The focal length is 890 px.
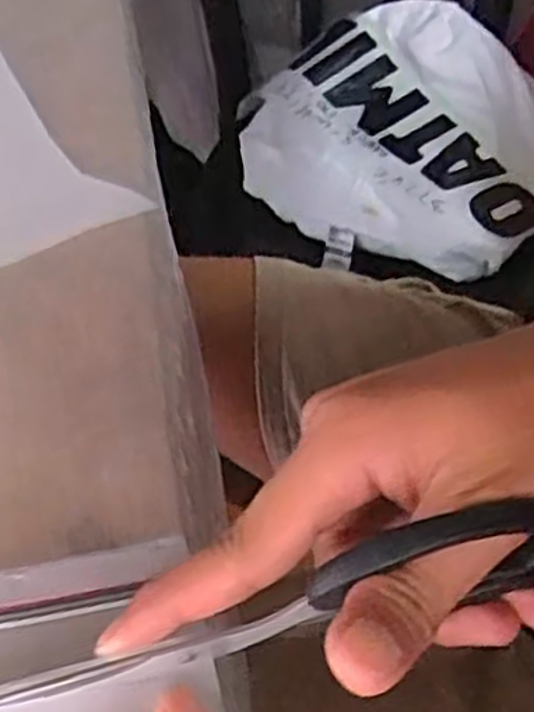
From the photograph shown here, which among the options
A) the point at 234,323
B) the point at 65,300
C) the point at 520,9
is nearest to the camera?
the point at 65,300

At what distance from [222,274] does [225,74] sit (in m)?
0.607

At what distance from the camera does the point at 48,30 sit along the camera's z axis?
1.473 ft

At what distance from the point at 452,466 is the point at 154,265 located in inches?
6.62

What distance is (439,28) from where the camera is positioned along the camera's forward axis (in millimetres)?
925

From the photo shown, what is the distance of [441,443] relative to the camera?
0.217 m

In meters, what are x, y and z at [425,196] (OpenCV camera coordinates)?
(0.144, -0.143, 0.815)

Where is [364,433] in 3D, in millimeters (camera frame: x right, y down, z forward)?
(24, 19, 219)

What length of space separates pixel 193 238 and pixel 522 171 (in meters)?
0.324

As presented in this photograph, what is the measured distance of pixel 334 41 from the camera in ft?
3.021

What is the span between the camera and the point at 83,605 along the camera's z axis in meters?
0.251

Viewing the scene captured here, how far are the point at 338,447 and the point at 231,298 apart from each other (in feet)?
0.789

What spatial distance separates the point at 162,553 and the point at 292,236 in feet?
2.026

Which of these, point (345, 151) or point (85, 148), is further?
point (345, 151)

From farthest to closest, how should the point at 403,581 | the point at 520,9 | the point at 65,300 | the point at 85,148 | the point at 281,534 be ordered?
the point at 520,9, the point at 85,148, the point at 65,300, the point at 281,534, the point at 403,581

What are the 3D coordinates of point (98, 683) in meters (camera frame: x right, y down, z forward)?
(-0.045, 0.087, 0.229)

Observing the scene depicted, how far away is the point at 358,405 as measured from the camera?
22.1 cm

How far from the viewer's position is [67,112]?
1.343ft

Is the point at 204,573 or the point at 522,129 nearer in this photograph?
the point at 204,573

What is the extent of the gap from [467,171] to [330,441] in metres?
0.679

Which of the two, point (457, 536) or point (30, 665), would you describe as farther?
point (30, 665)

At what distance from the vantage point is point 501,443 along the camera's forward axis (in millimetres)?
215

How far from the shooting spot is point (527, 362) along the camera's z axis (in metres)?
0.226
